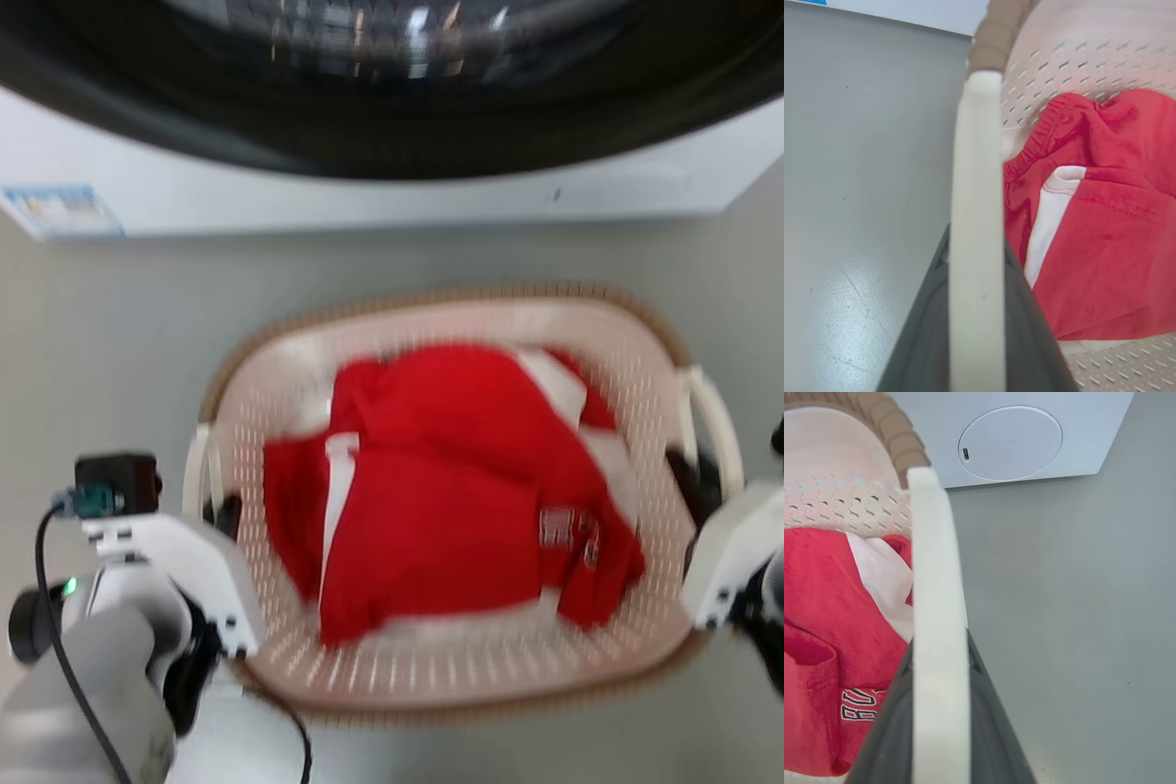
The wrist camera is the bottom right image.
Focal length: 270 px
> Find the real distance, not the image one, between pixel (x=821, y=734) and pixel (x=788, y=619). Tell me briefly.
roughly 0.086 m
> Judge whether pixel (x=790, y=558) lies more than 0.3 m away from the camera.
no
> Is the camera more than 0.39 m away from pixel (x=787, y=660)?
no
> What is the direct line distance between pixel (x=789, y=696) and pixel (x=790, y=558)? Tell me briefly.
That's roughly 0.097 m.
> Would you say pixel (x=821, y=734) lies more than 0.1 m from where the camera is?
yes
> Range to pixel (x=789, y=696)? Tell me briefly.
0.162 m or so.
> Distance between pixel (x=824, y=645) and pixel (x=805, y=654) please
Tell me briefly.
Roughly 0.015 m.
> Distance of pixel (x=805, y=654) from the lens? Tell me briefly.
Its depth is about 0.172 m.
